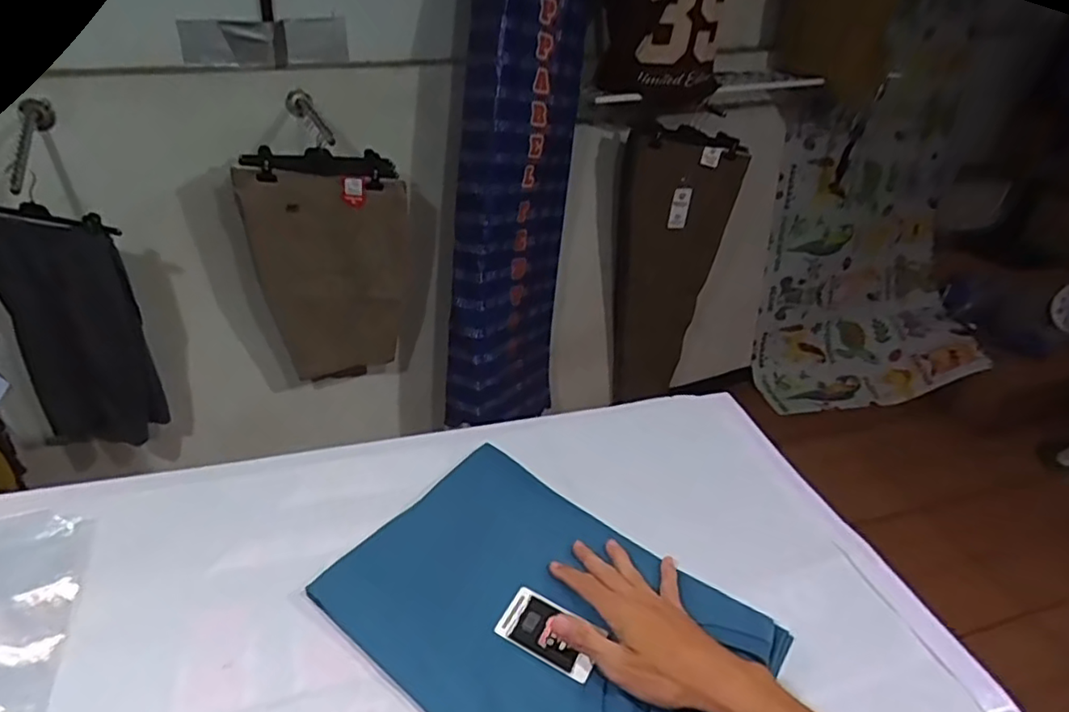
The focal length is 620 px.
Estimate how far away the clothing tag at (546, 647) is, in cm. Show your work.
Edges: (503, 613), (593, 666)
Actual size ≈ 8.8 cm
Apparent size = sqrt((593 - 503)^2 + (666 - 613)^2) = 104 px
Depth = focal length * actual size / apparent size = 620 * 8.8 / 104 = 52.5 cm
